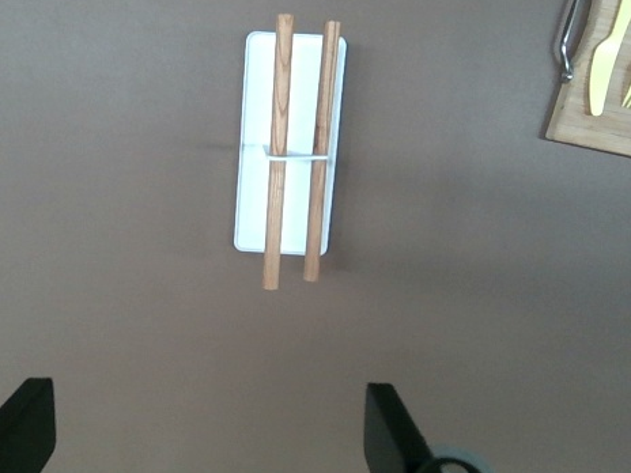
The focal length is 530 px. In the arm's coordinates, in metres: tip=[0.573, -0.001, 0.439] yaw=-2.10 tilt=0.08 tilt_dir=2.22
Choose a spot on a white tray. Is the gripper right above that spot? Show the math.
White tray: pixel (253, 186)
Where the gripper would land: (246, 206)
Gap right in the picture: about 0.008 m
Gap up in the picture: about 0.022 m
Picture right, in the arm's axes = (cos(yaw), sin(yaw)) = (cos(-2.10), sin(-2.10)) = (-0.505, -0.863)
Picture up, in the arm's axes = (-sin(yaw), cos(yaw)) = (0.863, -0.505)
Move = gap right * picture right + gap up * picture up = 0.008 * (-0.505, -0.863) + 0.022 * (0.863, -0.505) = (0.015, -0.018) m
New position = tip + move = (0.573, -0.001) + (0.015, -0.018) = (0.588, -0.019) m
Distance to move = sqrt(0.015^2 + (-0.018)^2) = 0.023 m
Lined up (within 0.02 m)? 0.023 >= 0.02, so no
